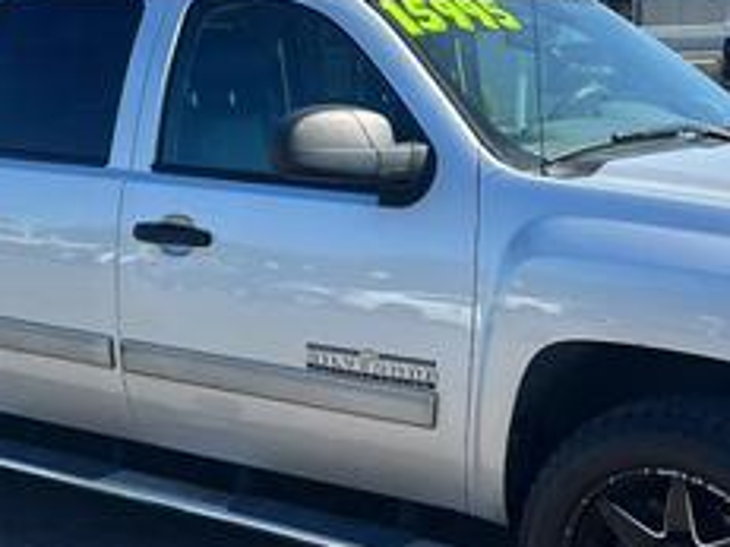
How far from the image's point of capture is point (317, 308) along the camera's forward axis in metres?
3.83

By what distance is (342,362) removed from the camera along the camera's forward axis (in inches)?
150

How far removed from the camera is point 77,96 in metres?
4.55

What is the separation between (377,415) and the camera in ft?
12.4

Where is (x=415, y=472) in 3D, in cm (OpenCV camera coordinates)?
(14, 53, 379)

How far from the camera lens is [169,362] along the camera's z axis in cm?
421

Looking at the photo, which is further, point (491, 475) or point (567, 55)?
point (567, 55)

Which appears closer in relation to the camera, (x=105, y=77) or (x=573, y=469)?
(x=573, y=469)

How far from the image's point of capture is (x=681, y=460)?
3.24 metres

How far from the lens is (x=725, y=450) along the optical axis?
3.19 meters

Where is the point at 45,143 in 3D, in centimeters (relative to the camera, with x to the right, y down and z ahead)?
(-101, -41, 459)

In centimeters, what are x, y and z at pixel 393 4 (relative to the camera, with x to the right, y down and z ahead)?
(8, -76, 404)

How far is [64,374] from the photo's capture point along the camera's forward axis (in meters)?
4.53

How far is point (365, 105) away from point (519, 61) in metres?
0.52

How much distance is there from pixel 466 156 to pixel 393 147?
187mm

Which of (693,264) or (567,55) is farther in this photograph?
(567,55)

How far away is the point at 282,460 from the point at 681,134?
1478mm

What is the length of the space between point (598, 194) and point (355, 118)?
639 millimetres

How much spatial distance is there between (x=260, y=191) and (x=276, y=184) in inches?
2.1

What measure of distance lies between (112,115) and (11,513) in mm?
1734

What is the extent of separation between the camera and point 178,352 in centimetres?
417
